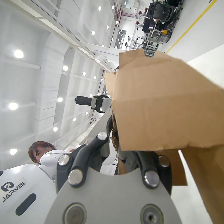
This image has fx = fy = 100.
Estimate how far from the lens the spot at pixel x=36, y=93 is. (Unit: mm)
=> 3870 millimetres
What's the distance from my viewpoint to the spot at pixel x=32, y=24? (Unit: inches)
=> 112.3 inches
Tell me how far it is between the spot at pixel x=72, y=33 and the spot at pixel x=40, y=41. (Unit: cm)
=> 115.2 centimetres
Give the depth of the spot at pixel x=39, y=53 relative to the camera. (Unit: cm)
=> 341.9 centimetres
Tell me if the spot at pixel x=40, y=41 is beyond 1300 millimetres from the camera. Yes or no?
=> yes
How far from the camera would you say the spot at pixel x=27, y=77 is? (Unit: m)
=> 3.389 metres
